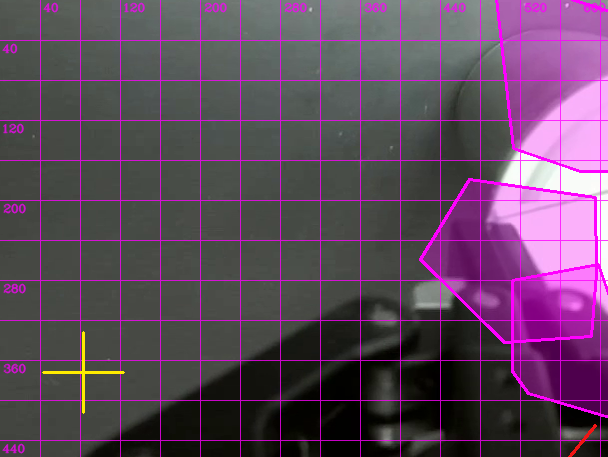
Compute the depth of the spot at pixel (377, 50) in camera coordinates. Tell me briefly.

0.40 m or so.

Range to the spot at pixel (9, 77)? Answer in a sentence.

The spot at pixel (9, 77) sits about 0.44 m away.

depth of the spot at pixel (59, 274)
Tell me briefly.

Depth: 0.47 m.

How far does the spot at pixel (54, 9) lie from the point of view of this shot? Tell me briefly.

0.42 m.

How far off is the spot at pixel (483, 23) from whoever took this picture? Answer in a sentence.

The spot at pixel (483, 23) sits about 0.39 m away.

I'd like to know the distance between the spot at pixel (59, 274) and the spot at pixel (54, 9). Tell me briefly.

Best guess: 0.16 m.

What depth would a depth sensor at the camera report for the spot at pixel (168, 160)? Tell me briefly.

0.44 m.

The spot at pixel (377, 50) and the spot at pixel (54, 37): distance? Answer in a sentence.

That's roughly 0.19 m.

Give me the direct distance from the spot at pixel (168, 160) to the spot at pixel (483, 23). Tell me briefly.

Close to 0.20 m.

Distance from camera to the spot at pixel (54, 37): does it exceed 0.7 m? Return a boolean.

false

